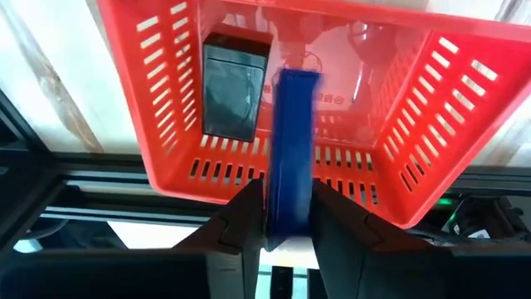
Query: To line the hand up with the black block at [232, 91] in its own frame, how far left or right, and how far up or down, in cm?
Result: 2.9 centimetres left and 3.2 centimetres up
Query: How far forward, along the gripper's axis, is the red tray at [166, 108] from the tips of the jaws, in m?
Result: 0.045 metres
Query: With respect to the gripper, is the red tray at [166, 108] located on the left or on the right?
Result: left
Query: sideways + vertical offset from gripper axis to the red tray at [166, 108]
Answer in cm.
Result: 6.3 centimetres left and 2.5 centimetres up
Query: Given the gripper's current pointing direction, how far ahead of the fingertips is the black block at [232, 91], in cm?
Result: 5.7 centimetres
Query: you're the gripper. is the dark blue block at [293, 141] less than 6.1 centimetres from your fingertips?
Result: yes
